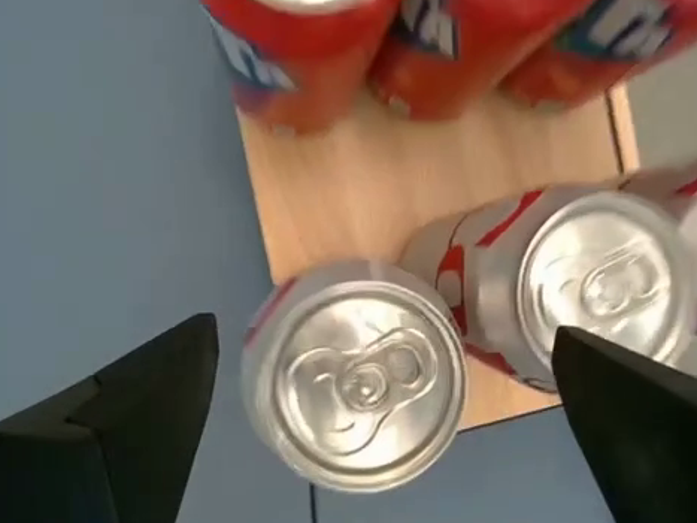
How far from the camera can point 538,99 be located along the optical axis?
22.8 centimetres

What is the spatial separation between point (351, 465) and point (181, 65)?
0.767 feet

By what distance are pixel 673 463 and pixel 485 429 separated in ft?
0.763

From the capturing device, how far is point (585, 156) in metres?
0.248

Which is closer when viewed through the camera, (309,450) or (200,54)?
(309,450)

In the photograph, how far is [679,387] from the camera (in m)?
0.076

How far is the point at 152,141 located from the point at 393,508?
24.5cm

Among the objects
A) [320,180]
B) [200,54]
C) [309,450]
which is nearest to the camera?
[309,450]

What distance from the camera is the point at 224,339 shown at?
26.0cm

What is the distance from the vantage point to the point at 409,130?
0.238m

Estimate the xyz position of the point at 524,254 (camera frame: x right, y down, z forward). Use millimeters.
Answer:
(46, -2, 125)

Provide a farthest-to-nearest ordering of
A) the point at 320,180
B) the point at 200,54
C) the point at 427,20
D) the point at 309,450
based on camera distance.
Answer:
1. the point at 200,54
2. the point at 320,180
3. the point at 427,20
4. the point at 309,450

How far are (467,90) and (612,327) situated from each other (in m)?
0.111

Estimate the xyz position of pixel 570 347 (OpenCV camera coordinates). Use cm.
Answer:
(4.5, 1.8, 9.9)

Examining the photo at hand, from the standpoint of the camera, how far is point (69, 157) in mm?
259

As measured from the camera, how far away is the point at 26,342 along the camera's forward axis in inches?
9.90

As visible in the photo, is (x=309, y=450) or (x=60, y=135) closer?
(x=309, y=450)

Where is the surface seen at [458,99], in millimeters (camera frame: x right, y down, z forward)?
(47, -68, 205)

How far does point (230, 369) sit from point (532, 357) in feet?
0.578

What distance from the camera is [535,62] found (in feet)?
0.647

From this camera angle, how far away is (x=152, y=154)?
26.3 centimetres

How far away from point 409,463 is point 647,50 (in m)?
0.159
